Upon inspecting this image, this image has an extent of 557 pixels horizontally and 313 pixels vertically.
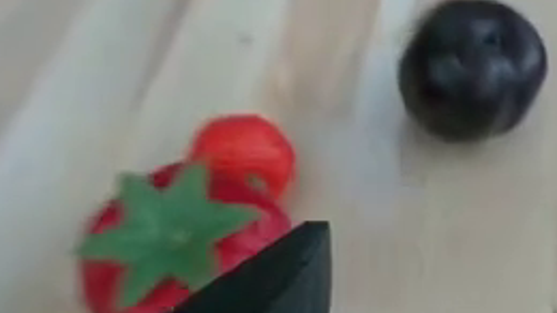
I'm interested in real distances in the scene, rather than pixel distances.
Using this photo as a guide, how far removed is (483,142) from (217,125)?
0.107 m

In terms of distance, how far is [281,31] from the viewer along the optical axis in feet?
1.072

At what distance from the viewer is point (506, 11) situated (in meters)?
0.256

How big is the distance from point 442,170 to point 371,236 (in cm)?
4.1

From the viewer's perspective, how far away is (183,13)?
339 millimetres

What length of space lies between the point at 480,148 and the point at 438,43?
52 mm

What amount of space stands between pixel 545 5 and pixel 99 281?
0.238 m

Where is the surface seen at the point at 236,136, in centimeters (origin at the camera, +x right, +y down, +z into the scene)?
(-1.3, -0.7, 25.5)

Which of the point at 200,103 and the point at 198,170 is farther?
the point at 200,103

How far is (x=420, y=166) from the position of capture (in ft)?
0.907

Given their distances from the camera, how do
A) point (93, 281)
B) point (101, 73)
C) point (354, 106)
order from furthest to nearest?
point (101, 73)
point (354, 106)
point (93, 281)

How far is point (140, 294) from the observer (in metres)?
0.193

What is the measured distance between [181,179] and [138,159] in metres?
0.086

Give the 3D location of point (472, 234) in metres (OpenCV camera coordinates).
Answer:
(0.073, 0.030, 0.256)

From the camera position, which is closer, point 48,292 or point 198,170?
point 198,170

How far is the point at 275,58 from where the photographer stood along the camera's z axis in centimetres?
31.7

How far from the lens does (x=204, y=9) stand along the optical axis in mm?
339

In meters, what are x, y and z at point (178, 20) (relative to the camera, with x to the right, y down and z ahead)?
(-0.044, -0.063, 0.337)

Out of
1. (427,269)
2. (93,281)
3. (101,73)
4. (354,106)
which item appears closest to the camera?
(93,281)

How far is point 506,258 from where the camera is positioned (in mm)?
249

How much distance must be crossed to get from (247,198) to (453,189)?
9.5 cm

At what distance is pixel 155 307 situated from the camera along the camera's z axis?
0.625 feet
